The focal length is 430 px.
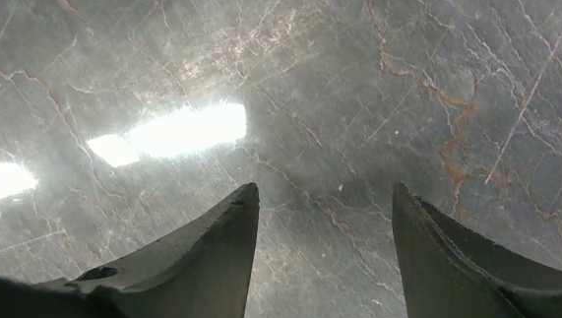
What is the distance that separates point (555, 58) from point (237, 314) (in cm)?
14.2

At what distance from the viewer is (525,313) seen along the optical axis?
48 mm

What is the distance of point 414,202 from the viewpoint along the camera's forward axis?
4.62 inches

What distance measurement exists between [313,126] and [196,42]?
5.8 centimetres

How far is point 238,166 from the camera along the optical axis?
0.583 feet

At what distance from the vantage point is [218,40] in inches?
6.75

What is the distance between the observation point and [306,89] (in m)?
0.17

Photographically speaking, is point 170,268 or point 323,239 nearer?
point 170,268

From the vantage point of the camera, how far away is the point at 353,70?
0.534ft

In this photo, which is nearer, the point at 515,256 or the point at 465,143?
the point at 515,256

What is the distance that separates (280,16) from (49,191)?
125 mm

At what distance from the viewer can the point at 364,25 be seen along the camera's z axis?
15.9cm

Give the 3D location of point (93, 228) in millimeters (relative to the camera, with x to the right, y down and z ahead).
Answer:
(-81, 30, 195)

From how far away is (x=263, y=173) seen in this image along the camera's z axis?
0.18 m

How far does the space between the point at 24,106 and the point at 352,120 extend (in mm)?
140

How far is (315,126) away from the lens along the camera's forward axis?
169mm

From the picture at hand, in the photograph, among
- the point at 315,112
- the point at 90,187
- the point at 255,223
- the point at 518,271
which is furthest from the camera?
the point at 90,187

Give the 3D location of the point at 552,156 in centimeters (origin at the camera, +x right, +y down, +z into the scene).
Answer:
(10.5, -0.1, 15.3)

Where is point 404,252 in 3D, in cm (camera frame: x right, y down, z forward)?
(3.7, 2.8, 12.4)

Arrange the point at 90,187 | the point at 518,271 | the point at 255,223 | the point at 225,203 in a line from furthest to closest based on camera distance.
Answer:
the point at 90,187, the point at 255,223, the point at 225,203, the point at 518,271

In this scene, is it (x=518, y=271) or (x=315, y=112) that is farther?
(x=315, y=112)

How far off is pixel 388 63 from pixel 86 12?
0.12 m

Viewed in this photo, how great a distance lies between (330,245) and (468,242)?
92 millimetres
